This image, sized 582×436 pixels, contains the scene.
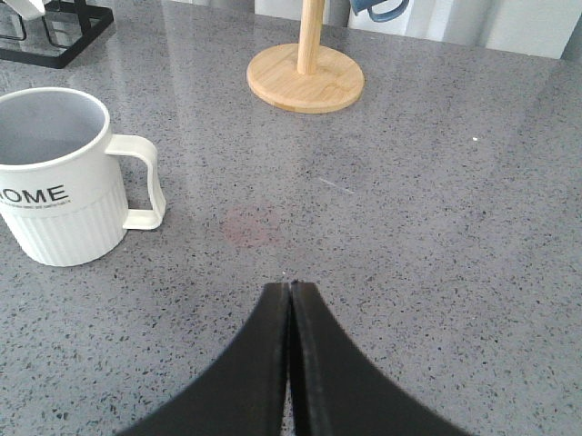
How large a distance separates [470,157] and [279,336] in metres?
0.390

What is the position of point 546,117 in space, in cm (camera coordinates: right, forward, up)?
(27.1, 48.3, 9.8)

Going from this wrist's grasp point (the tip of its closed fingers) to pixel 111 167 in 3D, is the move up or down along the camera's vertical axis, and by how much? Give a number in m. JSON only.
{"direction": "up", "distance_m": 0.058}

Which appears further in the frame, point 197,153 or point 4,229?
point 197,153

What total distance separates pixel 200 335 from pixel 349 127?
10.08 inches

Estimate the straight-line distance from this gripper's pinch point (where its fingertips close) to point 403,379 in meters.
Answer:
0.187

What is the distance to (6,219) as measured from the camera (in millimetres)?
280

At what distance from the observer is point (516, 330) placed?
12.03 inches

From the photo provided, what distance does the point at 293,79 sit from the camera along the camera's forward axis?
0.479 meters

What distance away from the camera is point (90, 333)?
280 millimetres

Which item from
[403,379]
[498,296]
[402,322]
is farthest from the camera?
[498,296]

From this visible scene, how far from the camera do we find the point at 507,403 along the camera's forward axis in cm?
27.1

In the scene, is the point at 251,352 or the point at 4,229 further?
the point at 4,229

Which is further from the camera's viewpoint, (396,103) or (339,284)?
(396,103)

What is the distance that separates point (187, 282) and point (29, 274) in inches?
4.18

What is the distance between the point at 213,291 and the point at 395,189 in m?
0.182

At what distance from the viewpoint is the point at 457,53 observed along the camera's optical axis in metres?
0.566

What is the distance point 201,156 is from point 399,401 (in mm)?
356

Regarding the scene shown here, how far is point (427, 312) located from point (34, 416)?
0.811ft

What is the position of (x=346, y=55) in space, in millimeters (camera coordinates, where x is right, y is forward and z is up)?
(60, 521, 179)

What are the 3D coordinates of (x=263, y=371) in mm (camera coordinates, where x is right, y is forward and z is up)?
(-5, 74, -27)

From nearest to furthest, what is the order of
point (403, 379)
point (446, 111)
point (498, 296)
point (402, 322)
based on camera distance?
1. point (403, 379)
2. point (402, 322)
3. point (498, 296)
4. point (446, 111)

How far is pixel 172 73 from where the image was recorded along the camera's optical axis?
485mm

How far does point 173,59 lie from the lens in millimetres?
503

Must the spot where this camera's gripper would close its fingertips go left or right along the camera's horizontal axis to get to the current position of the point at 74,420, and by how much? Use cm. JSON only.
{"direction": "left", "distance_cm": 12.2}

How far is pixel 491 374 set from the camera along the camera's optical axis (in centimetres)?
28.3

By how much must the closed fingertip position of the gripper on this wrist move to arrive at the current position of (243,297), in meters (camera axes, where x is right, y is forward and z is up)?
(-0.036, 0.188, -0.029)
